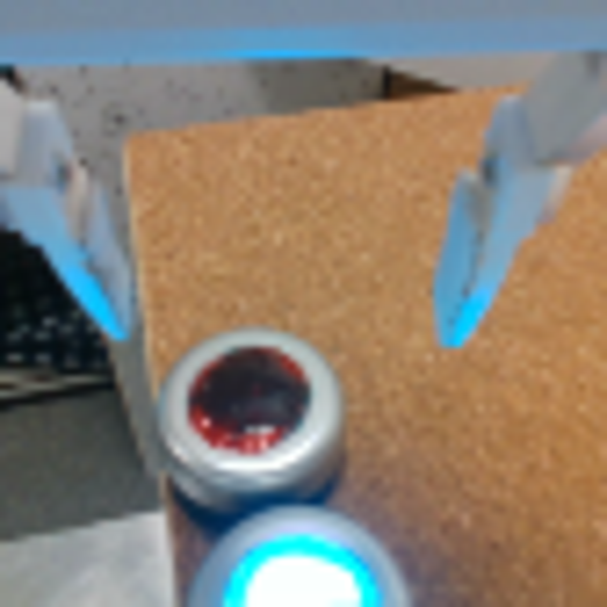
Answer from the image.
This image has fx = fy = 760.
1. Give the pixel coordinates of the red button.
(249, 408)
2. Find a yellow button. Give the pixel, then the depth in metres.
yellow button not visible
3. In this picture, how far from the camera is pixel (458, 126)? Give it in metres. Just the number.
0.424
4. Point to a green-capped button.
green-capped button not found
